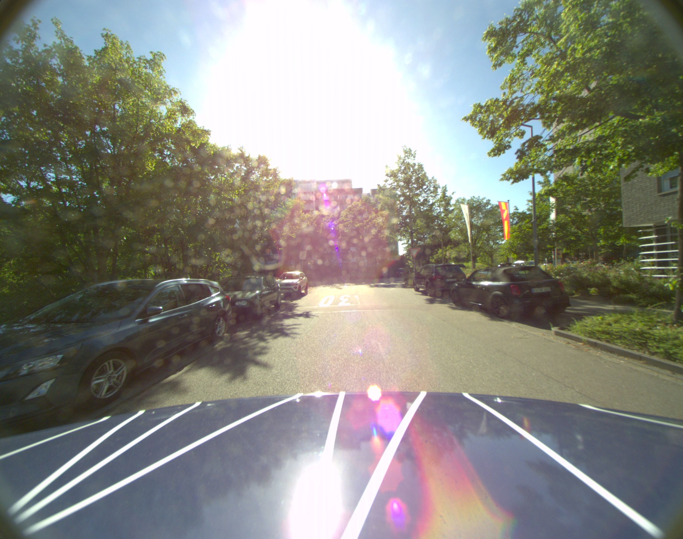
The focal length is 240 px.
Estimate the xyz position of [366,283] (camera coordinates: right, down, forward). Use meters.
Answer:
(2.48, 1.15, 24.72)

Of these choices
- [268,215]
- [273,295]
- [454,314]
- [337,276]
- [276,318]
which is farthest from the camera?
[337,276]

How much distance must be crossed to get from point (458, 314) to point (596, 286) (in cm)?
478

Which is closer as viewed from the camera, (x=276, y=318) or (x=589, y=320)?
(x=589, y=320)

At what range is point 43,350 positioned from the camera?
8.79 ft

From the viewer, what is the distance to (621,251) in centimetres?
5205

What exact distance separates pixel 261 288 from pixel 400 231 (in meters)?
13.7

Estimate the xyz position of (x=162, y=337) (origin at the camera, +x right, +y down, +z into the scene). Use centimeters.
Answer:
(-287, 103, 383)

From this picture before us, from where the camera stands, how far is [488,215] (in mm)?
45467

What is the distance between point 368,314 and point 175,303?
5.98 m

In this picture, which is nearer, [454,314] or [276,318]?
[454,314]

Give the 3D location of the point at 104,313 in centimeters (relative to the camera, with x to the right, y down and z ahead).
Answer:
(-442, 76, 444)

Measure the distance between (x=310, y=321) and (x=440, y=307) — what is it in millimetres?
5253

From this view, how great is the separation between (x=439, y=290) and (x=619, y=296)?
225 inches

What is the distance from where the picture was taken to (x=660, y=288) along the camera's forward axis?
6.95m

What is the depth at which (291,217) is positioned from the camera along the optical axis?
1737 centimetres

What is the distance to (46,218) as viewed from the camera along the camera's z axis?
7.25 m

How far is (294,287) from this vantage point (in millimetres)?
14105

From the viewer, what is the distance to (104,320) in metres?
3.58

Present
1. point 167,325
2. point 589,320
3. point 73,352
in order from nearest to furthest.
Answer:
point 73,352 → point 167,325 → point 589,320

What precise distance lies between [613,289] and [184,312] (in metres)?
12.3

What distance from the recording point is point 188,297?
16.0ft
